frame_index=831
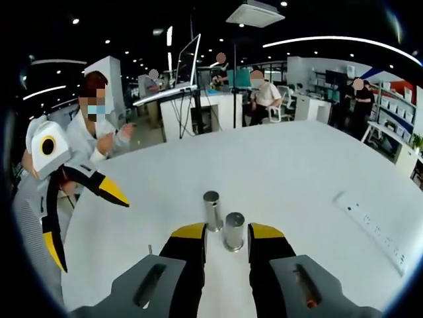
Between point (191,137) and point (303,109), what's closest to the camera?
Point (191,137).
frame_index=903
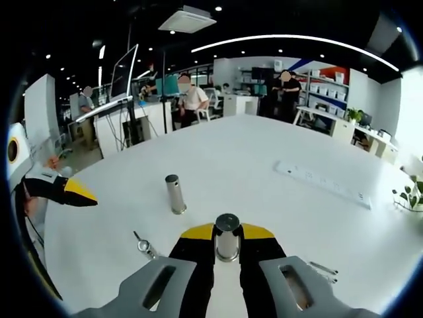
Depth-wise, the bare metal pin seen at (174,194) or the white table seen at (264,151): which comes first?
The bare metal pin.
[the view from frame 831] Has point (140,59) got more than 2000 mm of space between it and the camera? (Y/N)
Y.
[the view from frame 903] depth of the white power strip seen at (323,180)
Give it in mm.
About 283 mm.
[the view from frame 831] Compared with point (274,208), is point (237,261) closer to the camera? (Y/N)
Y.
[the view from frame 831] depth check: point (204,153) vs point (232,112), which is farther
Point (232,112).
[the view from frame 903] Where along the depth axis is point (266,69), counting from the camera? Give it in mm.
About 3193 mm.
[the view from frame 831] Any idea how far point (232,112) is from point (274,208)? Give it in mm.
About 1851 mm.
